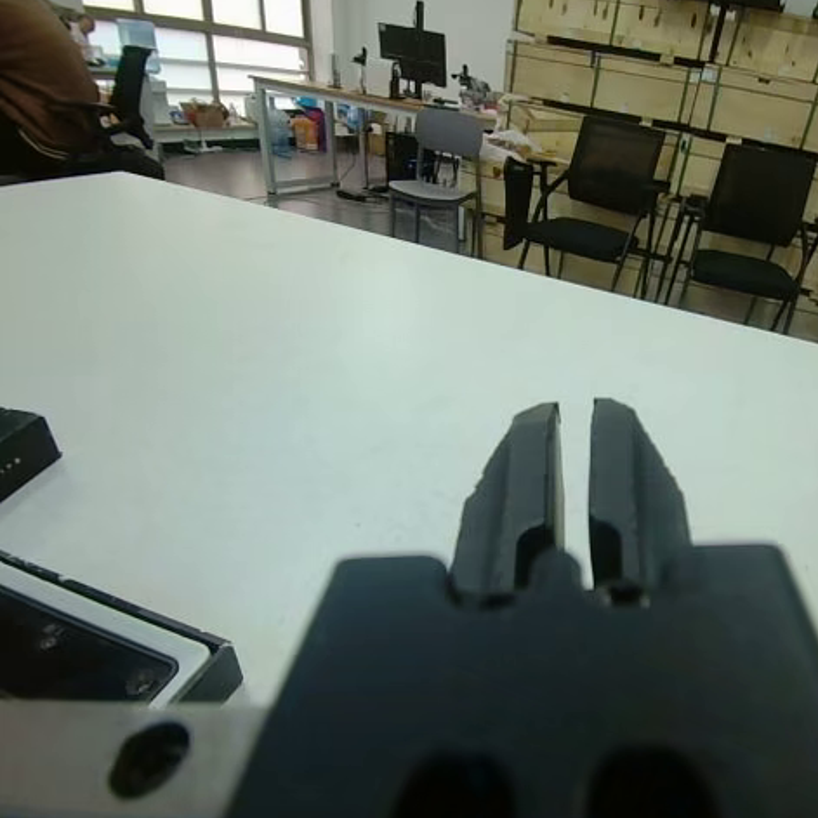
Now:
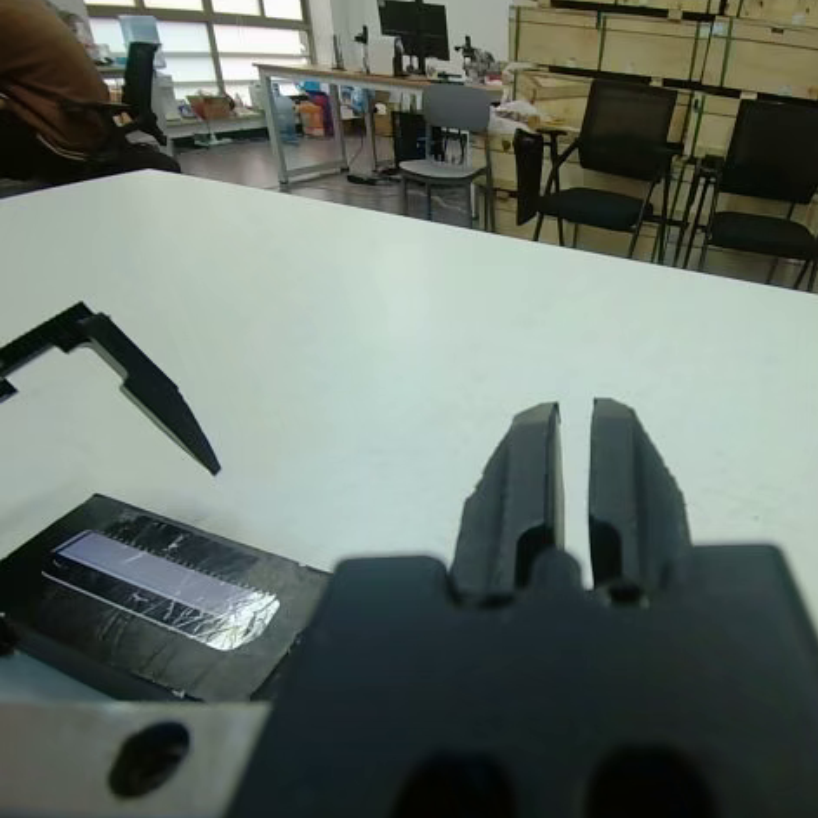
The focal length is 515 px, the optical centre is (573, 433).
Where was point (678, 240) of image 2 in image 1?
[661, 274]
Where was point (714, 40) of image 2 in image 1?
[703, 86]
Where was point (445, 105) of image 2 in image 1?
[438, 129]
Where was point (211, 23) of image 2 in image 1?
[210, 33]
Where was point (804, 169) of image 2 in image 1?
[785, 213]
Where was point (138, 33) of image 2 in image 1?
[134, 38]
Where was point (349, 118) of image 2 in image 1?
[343, 136]
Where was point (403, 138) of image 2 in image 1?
[396, 158]
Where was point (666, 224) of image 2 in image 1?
[650, 258]
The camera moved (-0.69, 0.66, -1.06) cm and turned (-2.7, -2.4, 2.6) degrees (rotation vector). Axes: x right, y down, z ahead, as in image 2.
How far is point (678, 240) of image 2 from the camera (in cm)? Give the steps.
Same point in image 1: (661, 274)
Lens distortion: small
Without the rotation = (661, 274) rotated by (2.7, 2.4, -2.6) degrees = (677, 241)
Shift in x = 677 − 678 = -1 px, too small to triangulate
Depth ≈ 257.7 cm
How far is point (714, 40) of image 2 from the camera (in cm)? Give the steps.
Same point in image 1: (703, 86)
Lens distortion: small
Without the rotation = (703, 86) rotated by (2.7, 2.4, -2.6) degrees = (714, 39)
Shift in y = 39 − 40 = -1 px, too small to triangulate
Depth ≈ 236.3 cm
